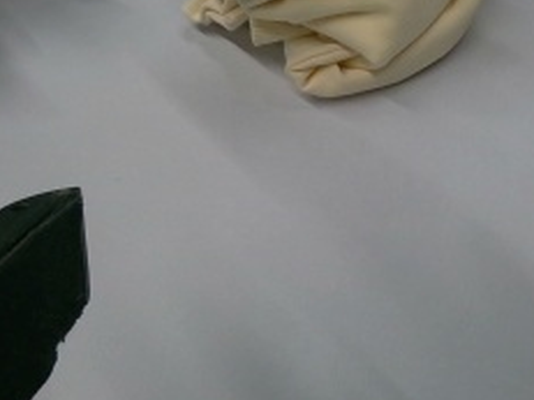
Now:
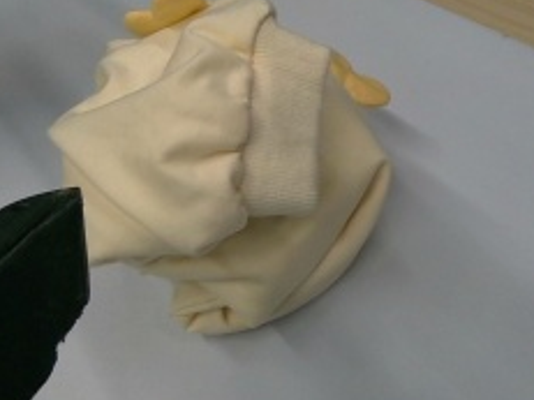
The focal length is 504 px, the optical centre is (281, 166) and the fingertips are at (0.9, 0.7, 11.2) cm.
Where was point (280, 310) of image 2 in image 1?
[396, 68]
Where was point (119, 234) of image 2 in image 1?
out of view
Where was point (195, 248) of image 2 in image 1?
out of view
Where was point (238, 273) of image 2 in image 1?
[366, 2]
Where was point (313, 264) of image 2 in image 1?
[429, 20]
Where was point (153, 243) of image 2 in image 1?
out of view
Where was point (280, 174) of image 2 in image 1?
out of view
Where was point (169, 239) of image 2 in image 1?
out of view
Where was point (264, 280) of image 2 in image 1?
[392, 11]
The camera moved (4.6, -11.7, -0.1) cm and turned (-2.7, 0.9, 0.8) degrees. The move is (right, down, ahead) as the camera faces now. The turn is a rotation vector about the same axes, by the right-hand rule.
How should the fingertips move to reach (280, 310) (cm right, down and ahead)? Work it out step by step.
Match in image 1: (396, 68)
Lens distortion: small
Corrected for the turn = (396, 68) rotated by (2.7, -0.9, -0.8) degrees = (387, 42)
Disparity in y = 42 - 310 = -268 px
Pixels from centre = 42 - 166 = -124 px
Depth = (focal length * move down - pixels from centre * move ahead) / disparity = (504 * (-11.7) - (-124) * (-0.1)) / (-268) = (-5896.8 - 12.4) / (-268) = -5909.2 / (-268) = 22.0 cm
Right of the camera = (x - centre x) * depth / focal length = (280 - 281) * 22.0 / 504 = 0.0 cm
Down from the camera = (y - centre y) * depth / focal length = (310 - 166) * 22.0 / 504 = 6.3 cm
Offset = (right, down, depth) - fingertips = (0.0, 6.3, 22.0) - (0.9, 0.7, 11.2) = (-0.9, 5.6, 10.8) cm
Between the fingers? no
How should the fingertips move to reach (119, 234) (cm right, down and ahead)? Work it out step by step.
Match in image 1: out of view, so can't triangulate
Depth by eye ~ 17.9 cm
Right of the camera = (x - centre x) * depth / focal length = (119 - 281) * 17.9 / 504 = -5.8 cm
Down from the camera = (y - centre y) * depth / focal length = (234 - 166) * 17.9 / 504 = 2.4 cm
Offset = (right, down, depth) - fingertips = (-5.8, 2.4, 17.9) - (0.9, 0.7, 11.2) = (-6.7, 1.7, 6.7) cm
Between the fingers? no
